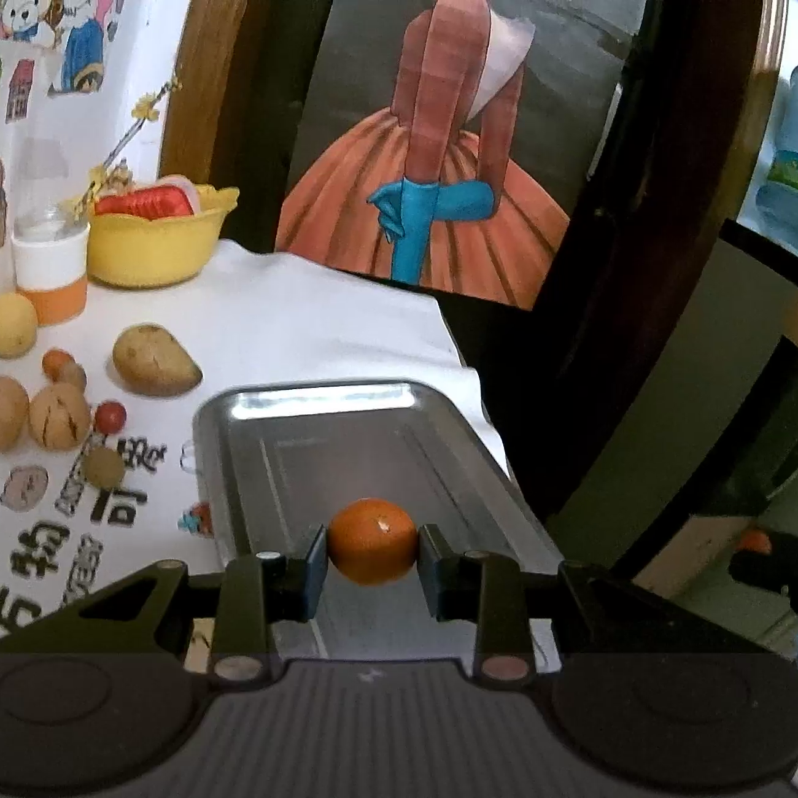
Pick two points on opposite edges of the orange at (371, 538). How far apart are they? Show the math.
Physical size ≈ 2.8 cm
Edge pixels: (368, 497), (376, 584)
Apparent size = √((376 − 368)² + (584 − 497)²) = 87 px
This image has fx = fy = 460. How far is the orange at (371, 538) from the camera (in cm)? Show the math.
Depth = focal length × physical size ÷ apparent size = 460 × 2.8 ÷ 87 = 14.8 cm
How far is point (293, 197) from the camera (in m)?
0.781
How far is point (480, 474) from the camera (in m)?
0.334
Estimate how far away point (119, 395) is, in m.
0.322
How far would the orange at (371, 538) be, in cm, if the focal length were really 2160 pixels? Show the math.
Depth = focal length × physical size ÷ apparent size = 2160 × 2.8 ÷ 87 = 69.5 cm
